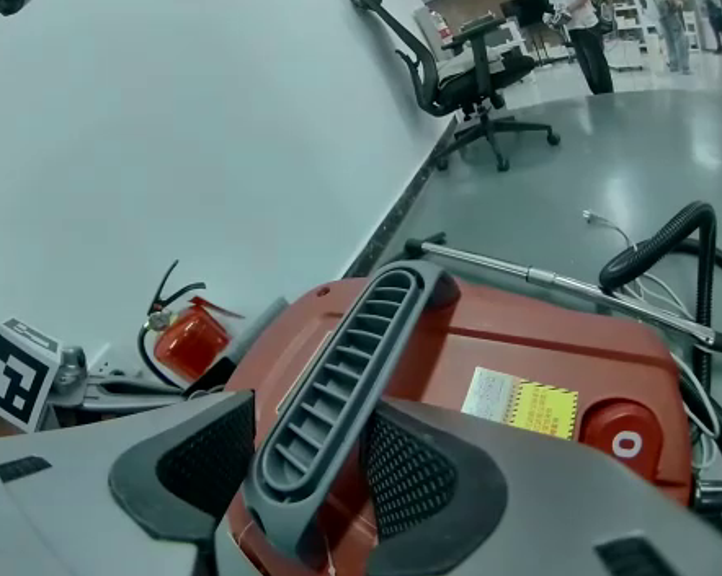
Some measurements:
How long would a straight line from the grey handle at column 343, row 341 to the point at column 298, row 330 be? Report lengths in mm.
68 mm
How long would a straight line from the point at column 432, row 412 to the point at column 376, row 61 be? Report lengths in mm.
1425 mm
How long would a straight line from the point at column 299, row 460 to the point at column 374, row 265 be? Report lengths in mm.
867 mm
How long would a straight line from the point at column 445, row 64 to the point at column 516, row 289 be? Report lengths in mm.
1024 mm
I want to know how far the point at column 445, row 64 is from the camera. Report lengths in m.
0.871 m
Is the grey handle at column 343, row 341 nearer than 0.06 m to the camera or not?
No
